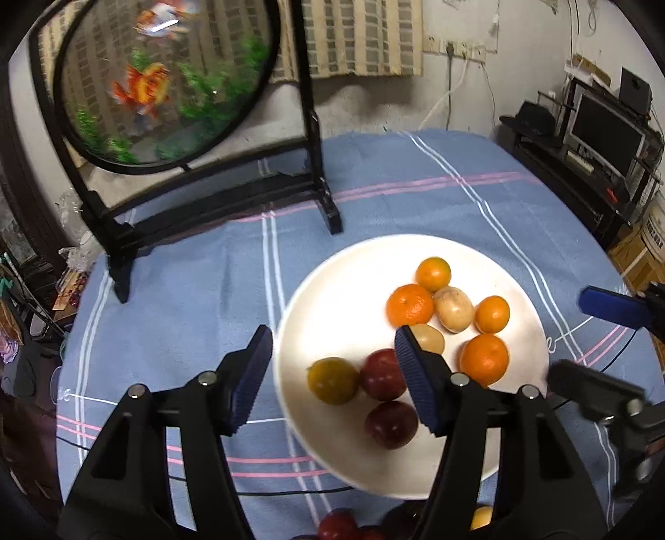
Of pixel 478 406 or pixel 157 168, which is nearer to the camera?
pixel 478 406

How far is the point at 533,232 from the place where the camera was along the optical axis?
286 millimetres

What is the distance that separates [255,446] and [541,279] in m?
0.362

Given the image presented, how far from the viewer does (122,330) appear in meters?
0.249

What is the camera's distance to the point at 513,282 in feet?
0.728

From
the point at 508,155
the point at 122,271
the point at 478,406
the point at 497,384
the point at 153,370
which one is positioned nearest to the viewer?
the point at 478,406

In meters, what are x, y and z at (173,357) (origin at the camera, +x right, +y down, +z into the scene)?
(-0.174, 0.103, 0.226)

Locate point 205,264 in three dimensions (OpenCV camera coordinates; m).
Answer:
(-0.167, 0.001, 0.309)

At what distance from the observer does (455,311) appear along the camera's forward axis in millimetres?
206

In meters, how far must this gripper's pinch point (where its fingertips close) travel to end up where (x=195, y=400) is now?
0.081

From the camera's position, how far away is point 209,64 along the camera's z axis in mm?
191

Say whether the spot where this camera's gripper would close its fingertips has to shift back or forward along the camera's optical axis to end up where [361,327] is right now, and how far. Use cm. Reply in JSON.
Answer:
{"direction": "forward", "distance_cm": 10.6}

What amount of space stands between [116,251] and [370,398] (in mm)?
399

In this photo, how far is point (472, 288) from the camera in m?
0.244

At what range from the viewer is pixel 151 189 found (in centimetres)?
27.2

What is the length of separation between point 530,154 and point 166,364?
1308 millimetres

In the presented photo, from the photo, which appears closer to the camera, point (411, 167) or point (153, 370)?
point (153, 370)

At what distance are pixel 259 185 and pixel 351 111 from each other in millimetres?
743

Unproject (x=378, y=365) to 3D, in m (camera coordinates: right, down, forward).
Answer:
(0.034, 0.075, 0.176)

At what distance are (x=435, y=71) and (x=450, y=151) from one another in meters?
0.671

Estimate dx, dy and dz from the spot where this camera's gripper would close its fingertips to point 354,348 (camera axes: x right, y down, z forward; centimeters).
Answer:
(2.0, 4.3, 9.3)

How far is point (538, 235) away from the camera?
0.282 m

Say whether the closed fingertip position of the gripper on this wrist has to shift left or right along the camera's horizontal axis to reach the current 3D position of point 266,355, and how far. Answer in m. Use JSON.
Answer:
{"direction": "left", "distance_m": 0.029}

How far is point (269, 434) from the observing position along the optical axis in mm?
179

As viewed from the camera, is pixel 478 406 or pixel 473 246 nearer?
pixel 478 406

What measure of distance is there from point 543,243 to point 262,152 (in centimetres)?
40.7

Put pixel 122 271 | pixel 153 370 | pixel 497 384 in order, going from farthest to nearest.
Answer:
pixel 122 271 > pixel 153 370 > pixel 497 384
